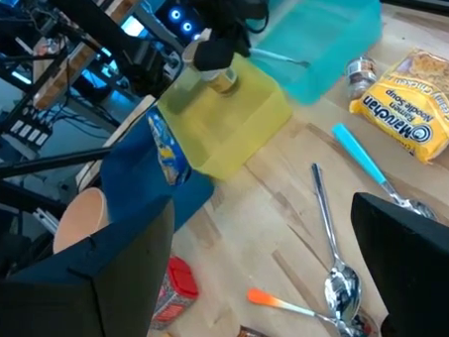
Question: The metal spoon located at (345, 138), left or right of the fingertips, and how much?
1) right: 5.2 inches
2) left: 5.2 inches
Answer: 1) right: 5.2 inches

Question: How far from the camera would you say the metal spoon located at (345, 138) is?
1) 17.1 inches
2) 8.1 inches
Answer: 1) 17.1 inches

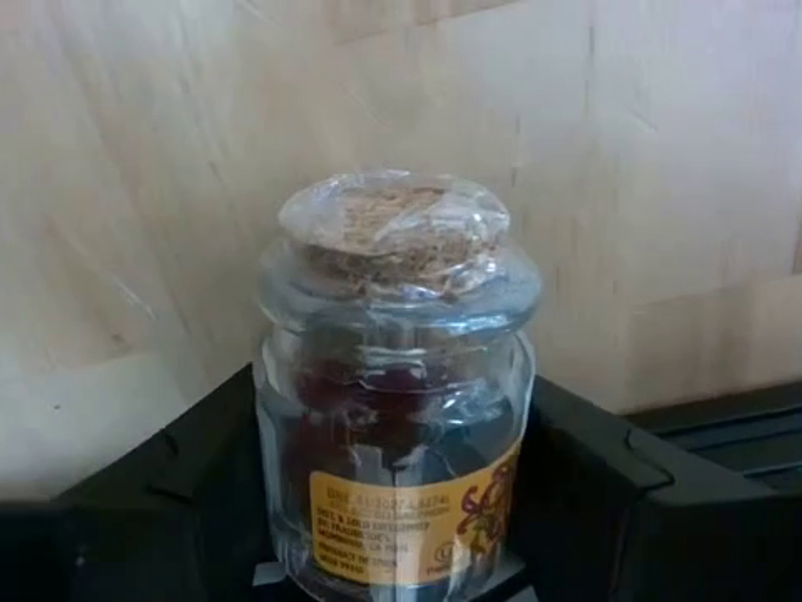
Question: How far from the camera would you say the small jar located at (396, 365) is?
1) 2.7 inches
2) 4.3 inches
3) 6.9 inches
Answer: 1) 2.7 inches

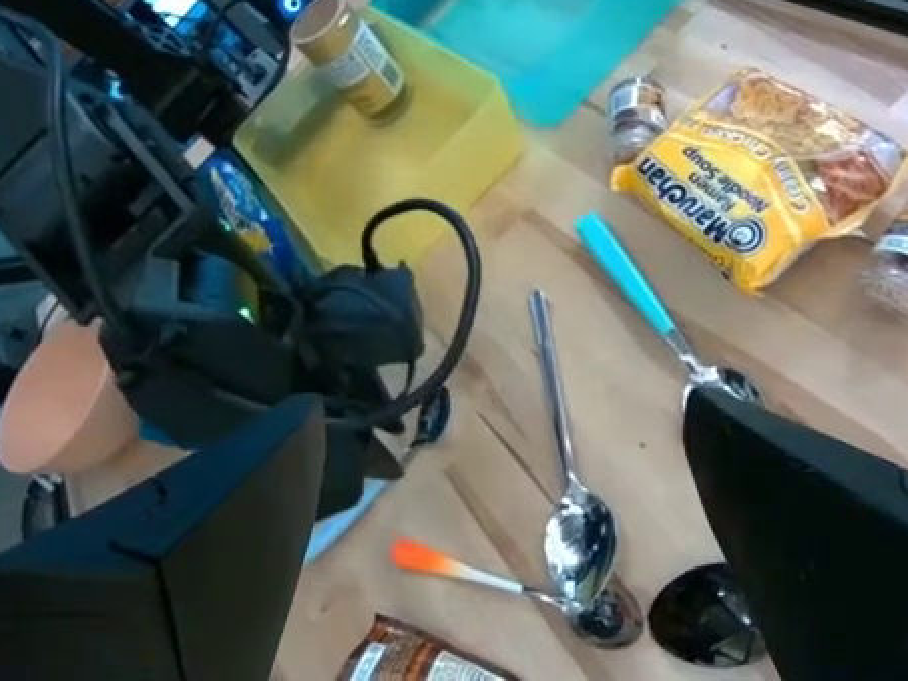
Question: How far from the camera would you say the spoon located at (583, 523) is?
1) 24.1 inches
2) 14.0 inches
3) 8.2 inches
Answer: 2) 14.0 inches

